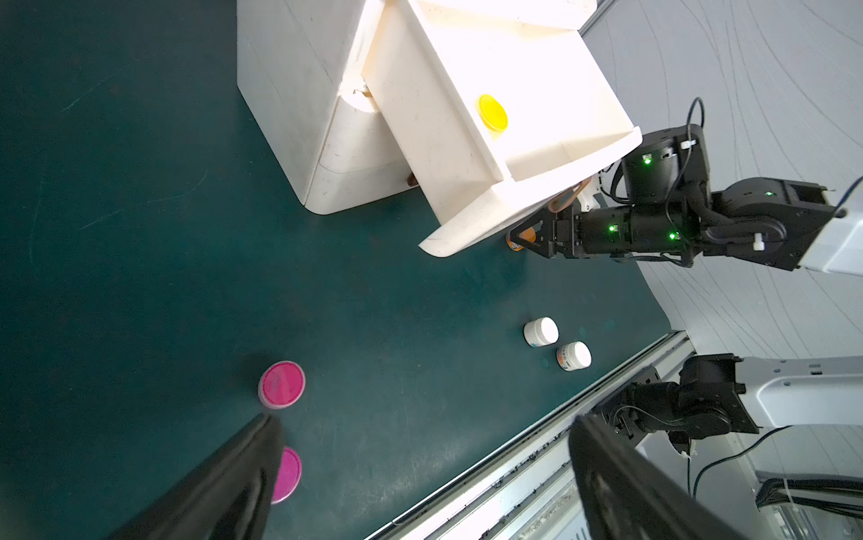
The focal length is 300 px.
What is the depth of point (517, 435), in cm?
36.3
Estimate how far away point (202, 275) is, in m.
0.27
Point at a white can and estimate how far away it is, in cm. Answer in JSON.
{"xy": [540, 330], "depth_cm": 40.6}
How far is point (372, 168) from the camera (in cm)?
29.9
